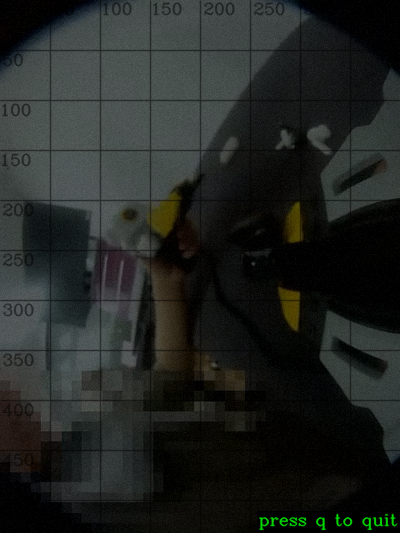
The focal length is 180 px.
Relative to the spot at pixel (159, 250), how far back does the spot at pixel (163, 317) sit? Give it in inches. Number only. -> 3.7
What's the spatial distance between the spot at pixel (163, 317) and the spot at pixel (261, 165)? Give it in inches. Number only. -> 11.2
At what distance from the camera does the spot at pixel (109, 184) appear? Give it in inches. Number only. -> 36.8
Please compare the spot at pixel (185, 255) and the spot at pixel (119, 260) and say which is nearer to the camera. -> spot at pixel (185, 255)
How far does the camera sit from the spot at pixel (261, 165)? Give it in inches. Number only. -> 7.5
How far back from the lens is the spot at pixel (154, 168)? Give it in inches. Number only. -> 31.3
